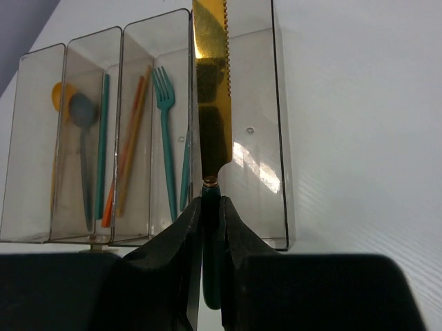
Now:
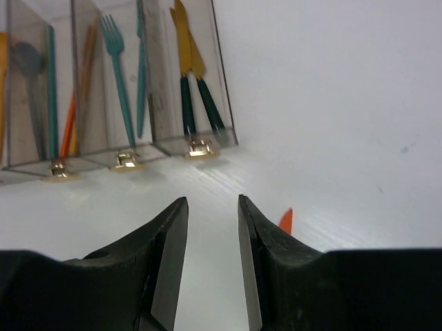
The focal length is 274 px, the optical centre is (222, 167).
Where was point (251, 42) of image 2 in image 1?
[326, 104]
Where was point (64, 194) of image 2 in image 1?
hidden
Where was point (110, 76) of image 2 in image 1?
[158, 134]
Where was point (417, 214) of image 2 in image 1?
out of view
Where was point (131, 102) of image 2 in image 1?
[177, 167]
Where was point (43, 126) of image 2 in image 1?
[91, 182]
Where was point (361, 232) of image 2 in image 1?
out of view
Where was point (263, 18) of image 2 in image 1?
[345, 72]
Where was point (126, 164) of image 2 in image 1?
hidden
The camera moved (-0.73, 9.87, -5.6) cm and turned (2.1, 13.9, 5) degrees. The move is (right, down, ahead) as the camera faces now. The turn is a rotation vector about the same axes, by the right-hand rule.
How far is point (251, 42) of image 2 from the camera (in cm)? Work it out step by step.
In image 1: (326, 104)
Lens distortion: small
Corrected for the turn = (326, 104) rotated by (-2.1, -13.9, -5) degrees = (250, 112)
Parallax in y = 112 - 42 = 70 px
Pixels from centre = 112 - 167 = -55 px
Depth = (focal length * move down - pixels from centre * move ahead) / parallax = (274 * 9.87 - (-55) * (-5.6)) / 70 = (2704.38 - 308) / 70 = 2396.38 / 70 = 34.2 cm
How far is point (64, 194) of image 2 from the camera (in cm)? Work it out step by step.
In image 1: hidden, so can't triangulate
Depth ~ 32.8 cm
